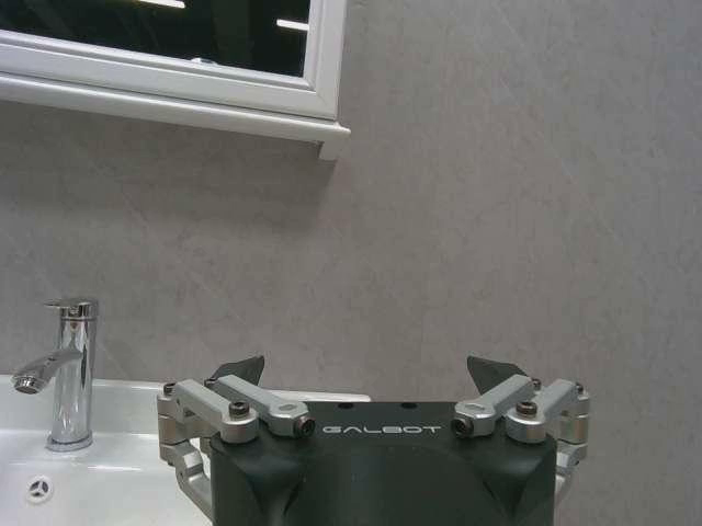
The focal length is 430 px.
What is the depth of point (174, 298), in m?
0.64
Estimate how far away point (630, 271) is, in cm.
75.8
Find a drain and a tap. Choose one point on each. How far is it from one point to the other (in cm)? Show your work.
Drain: at (40, 490), depth ≈ 49.1 cm
Tap: at (71, 361), depth ≈ 52.3 cm
Gap in the image plane ≈ 14.3 cm
Depth gap = 52.3 - 49.1 = 3.2 cm
Distance = sqrt(gap in the image plane^2 + depth gap^2) = sqrt(14.3^2 + 3.2^2) = 14.7 cm
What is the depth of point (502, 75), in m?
0.72
